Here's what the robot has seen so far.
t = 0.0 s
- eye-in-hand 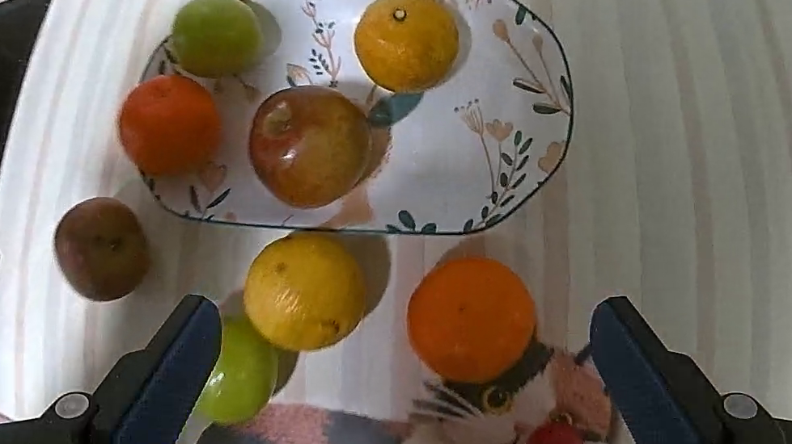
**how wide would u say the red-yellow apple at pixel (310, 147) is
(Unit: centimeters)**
6.3

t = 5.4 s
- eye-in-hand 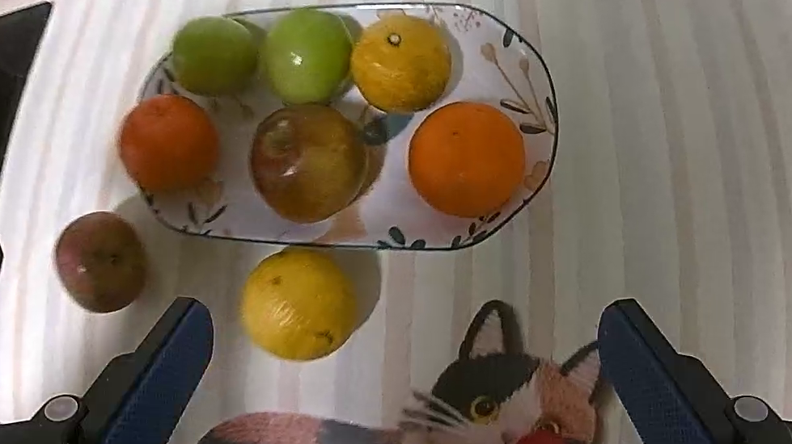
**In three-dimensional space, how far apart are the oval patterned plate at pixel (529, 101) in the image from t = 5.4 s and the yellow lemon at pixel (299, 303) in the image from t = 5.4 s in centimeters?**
17.5

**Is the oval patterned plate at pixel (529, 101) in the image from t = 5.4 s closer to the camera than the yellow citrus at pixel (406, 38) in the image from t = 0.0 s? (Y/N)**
N

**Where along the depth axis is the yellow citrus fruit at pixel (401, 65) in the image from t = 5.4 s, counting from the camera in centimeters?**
26.6

